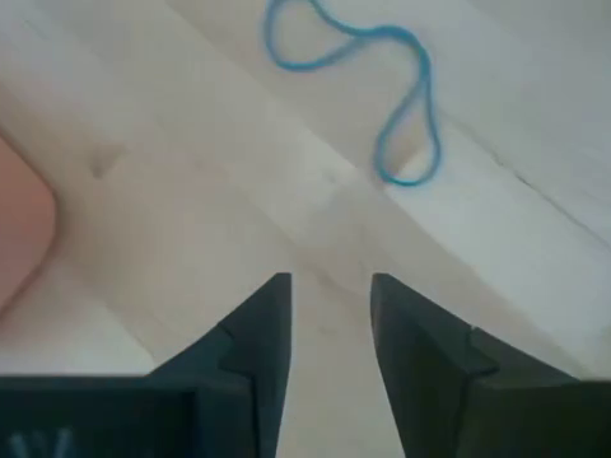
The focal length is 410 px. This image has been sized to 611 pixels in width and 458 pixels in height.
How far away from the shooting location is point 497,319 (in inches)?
7.41

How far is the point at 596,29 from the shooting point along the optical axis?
0.185 m

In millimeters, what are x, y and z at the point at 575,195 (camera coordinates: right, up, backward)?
(120, 15, -185)

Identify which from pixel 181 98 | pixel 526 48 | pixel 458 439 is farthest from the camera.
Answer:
pixel 181 98

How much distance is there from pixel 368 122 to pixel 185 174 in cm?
9.6

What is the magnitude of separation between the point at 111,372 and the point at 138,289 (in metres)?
0.047

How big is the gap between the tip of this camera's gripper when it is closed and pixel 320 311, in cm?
9.3

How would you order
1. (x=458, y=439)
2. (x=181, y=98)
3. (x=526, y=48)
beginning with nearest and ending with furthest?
1. (x=458, y=439)
2. (x=526, y=48)
3. (x=181, y=98)

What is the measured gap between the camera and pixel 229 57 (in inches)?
8.25

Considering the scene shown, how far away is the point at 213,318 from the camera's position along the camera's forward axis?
207 mm

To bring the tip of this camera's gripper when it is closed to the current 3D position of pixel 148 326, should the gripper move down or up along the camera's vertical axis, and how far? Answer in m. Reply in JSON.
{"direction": "down", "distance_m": 0.032}

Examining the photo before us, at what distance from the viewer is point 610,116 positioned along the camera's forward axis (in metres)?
0.184

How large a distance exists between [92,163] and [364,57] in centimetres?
15.3

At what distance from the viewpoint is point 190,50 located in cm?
21.3

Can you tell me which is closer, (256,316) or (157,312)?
(256,316)

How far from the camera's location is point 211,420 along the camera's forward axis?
35 mm

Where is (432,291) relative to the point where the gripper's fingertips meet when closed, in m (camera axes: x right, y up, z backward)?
(0.051, -0.011, -0.083)

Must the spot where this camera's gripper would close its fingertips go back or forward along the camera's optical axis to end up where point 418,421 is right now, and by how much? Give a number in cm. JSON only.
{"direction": "back", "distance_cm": 2.9}

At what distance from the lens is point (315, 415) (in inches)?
7.82

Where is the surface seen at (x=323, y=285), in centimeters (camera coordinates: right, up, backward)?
(0.9, -2.7, -20.0)

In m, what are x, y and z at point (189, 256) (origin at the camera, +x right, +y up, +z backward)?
(-0.060, -0.014, -0.210)

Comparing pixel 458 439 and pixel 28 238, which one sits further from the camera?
pixel 28 238

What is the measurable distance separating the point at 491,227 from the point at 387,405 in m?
0.096

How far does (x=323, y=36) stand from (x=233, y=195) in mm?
91

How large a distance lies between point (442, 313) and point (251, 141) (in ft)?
0.486

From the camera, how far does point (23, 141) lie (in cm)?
22.5
